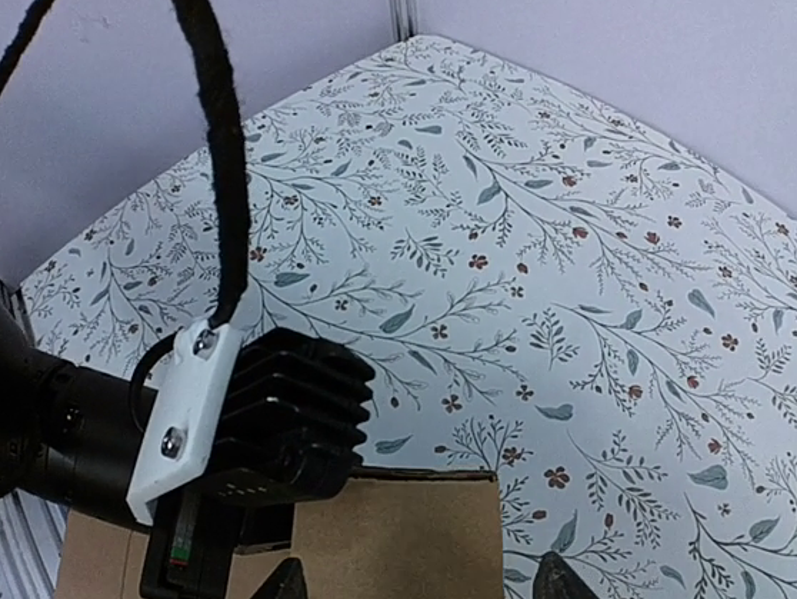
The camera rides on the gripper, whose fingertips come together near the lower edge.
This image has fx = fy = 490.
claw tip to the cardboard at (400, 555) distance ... 4 cm
